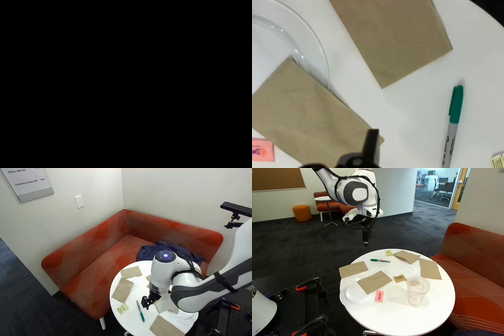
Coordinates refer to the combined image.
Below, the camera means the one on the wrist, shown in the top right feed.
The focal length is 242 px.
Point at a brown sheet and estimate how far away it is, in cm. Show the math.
Pixel: (307, 113)
Edges: (261, 84), (343, 154)
Apparent span = √((343 - 261)² + (154 - 84)²) = 108 px
True span ≈ 13.5 cm
Distance from the camera = focal length · true span / apparent span = 242 · 13.5 / 108 = 30.2 cm
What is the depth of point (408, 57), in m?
0.299
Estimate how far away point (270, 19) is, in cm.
27.9
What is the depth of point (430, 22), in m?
0.287
